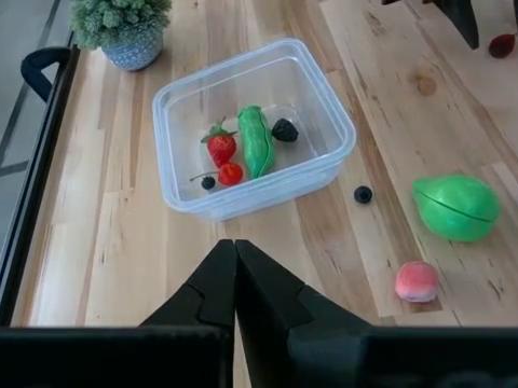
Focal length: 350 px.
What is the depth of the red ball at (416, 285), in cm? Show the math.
Real span ≈ 2.8 cm
Opposite edges: (416, 262), (416, 302)
Span in the image = 302 - 262 = 40 px
Depth = focal length * real span / span in the image = 350 * 2.8 / 40 = 24.5 cm
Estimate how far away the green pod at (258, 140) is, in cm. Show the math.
Real span ≈ 3.0 cm
Opposite edges: (241, 144), (271, 138)
Span in the image = sqrt((271 - 241)^2 + (144 - 138)^2) = 31 px
Depth = focal length * real span / span in the image = 350 * 3.0 / 31 = 33.9 cm
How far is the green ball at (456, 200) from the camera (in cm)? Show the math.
Real span ≈ 4.7 cm
Opposite edges: (456, 176), (456, 240)
Span in the image = 240 - 176 = 64 px
Depth = focal length * real span / span in the image = 350 * 4.7 / 64 = 25.7 cm
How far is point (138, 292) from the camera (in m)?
0.34
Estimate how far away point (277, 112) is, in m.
0.40
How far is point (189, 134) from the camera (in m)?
0.42
